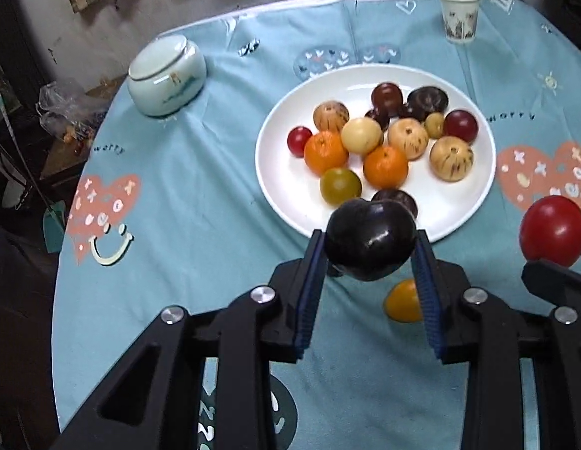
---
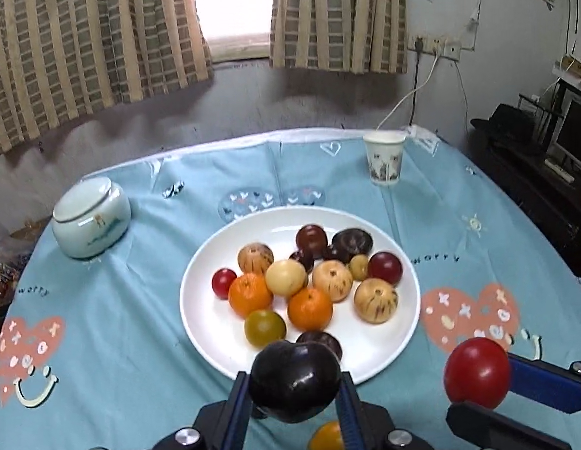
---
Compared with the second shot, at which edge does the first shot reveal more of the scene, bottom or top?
bottom
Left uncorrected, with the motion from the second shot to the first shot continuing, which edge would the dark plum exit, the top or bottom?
top
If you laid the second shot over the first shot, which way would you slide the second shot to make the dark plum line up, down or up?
up
